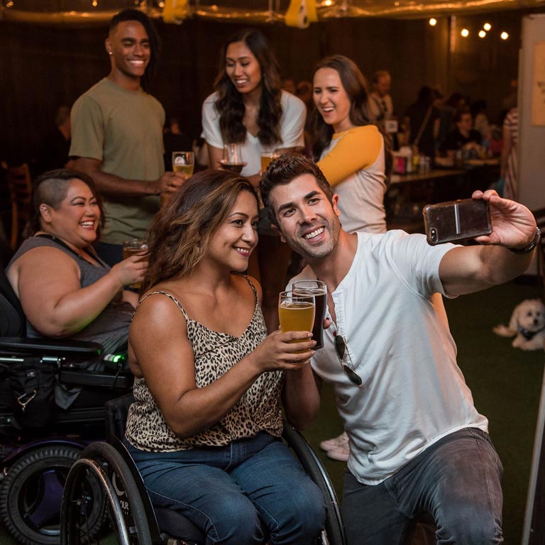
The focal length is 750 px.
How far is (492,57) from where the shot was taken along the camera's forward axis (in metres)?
12.6

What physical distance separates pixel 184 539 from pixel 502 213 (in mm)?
1046

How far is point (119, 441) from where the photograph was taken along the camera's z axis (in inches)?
75.7

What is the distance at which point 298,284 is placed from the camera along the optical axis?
180 centimetres

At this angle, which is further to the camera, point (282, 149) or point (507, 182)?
point (507, 182)

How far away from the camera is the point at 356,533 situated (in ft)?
6.88

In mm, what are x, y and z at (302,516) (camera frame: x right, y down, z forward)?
(71, 576, 1770)

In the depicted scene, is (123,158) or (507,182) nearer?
(123,158)

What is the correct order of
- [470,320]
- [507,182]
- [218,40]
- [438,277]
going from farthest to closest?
[218,40]
[507,182]
[470,320]
[438,277]

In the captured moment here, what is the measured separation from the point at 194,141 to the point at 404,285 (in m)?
6.85

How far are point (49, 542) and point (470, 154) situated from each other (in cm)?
722

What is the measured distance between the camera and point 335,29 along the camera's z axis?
10.8 meters

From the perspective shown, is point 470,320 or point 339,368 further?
point 470,320

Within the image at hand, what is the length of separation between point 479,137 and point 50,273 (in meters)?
8.27

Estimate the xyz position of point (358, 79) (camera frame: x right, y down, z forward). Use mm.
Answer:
(375, -840, 3254)

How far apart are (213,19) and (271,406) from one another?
7825mm

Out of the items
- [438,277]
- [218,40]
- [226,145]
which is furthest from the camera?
[218,40]

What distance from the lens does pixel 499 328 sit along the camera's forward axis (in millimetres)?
5012

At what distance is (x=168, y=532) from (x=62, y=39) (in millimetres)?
6617

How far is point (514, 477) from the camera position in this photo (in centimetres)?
305

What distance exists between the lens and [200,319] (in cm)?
196

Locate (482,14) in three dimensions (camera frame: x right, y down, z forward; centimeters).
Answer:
(348, -427, 1239)

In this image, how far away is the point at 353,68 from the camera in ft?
10.6
